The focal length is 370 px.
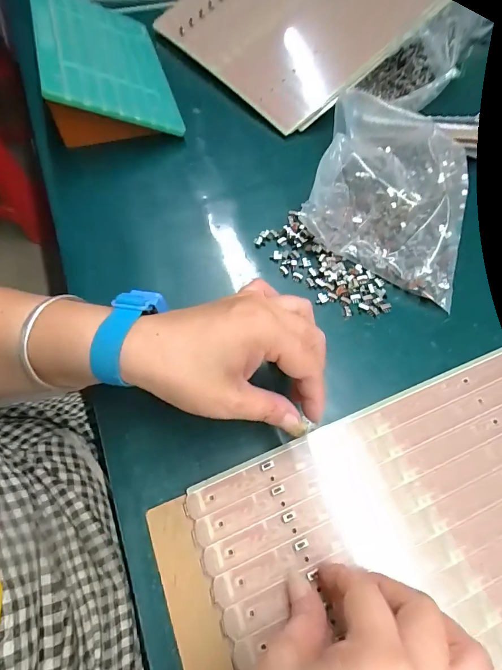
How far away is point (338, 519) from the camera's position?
24.4 centimetres

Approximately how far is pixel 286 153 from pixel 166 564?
0.409 metres

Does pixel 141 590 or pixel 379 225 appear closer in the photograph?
pixel 141 590

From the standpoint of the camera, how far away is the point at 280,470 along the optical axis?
10.09 inches

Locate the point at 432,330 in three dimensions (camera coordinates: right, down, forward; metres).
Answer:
(0.157, -0.004, 0.322)

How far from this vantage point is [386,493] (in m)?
0.252

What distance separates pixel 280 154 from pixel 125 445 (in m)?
0.346

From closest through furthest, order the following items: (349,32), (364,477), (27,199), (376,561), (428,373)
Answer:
1. (376,561)
2. (364,477)
3. (428,373)
4. (349,32)
5. (27,199)

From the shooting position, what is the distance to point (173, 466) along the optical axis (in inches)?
10.44

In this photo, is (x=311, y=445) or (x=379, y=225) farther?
(x=379, y=225)

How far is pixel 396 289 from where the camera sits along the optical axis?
34.3 cm

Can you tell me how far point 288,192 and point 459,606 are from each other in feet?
1.209

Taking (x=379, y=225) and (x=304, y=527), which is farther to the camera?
(x=379, y=225)

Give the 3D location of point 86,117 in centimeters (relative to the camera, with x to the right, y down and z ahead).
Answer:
(-16.4, -21.7, 37.1)

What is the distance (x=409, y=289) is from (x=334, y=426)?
151 millimetres

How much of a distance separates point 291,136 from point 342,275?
0.690 feet

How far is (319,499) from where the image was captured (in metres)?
0.249

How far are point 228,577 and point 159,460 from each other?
0.088 m

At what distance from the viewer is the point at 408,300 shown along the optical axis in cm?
33.7

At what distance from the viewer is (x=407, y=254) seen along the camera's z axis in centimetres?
33.8

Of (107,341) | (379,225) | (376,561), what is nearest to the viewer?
(107,341)

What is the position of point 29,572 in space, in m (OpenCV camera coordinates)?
(-0.115, 0.123, 0.192)

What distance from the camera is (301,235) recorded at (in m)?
0.359
